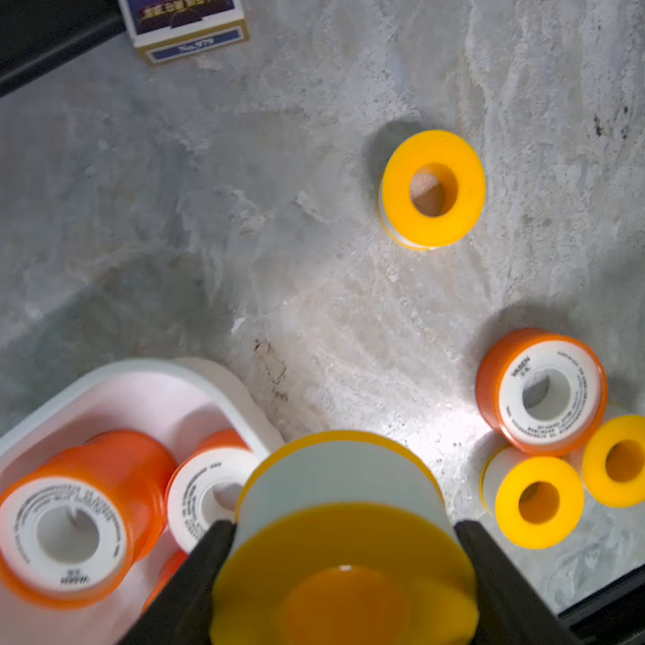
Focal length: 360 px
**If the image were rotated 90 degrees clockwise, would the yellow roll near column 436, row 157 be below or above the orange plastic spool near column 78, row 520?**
below

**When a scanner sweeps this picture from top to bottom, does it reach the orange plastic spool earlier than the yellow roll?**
no

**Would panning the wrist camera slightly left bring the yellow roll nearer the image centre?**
no

